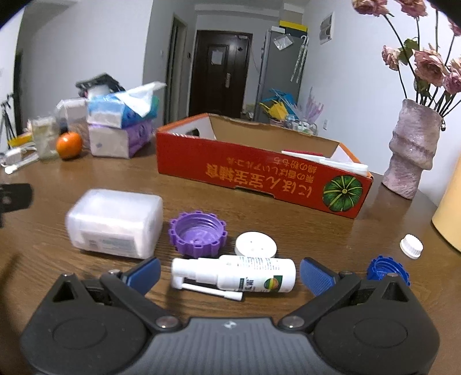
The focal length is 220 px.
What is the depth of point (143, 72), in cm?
202.1
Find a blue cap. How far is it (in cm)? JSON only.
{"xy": [384, 266], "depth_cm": 18.0}
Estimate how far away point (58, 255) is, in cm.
15.9
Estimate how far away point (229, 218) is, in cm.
25.1
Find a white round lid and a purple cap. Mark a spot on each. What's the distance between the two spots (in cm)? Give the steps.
White round lid: pixel (256, 245), depth ≈ 20.3 cm
Purple cap: pixel (197, 232), depth ≈ 20.6 cm
Offset in the image plane ≈ 5.8 cm
Depth offset = 20.6 − 20.3 = 0.3 cm
Straight-line distance = √(offset in the image plane² + depth offset²) = √(5.8² + 0.3²) = 5.8 cm
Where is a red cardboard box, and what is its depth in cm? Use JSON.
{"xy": [259, 172], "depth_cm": 28.6}
